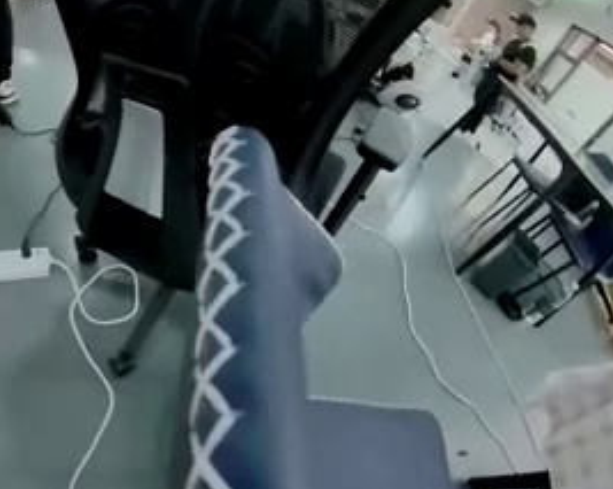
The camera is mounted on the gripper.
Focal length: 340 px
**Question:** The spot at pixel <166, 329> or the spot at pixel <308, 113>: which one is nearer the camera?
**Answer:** The spot at pixel <308, 113>

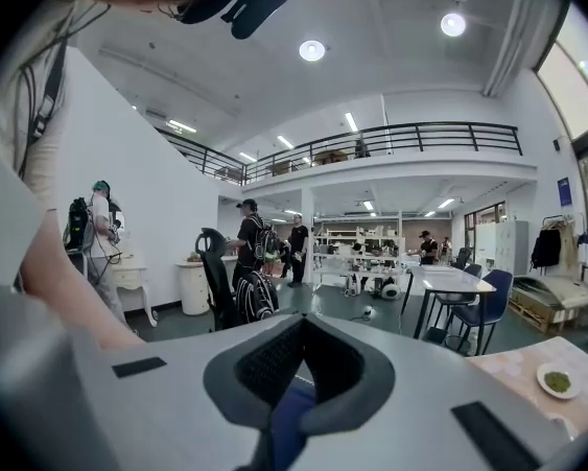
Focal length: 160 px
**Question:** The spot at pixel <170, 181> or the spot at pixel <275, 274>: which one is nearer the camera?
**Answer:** The spot at pixel <170, 181>

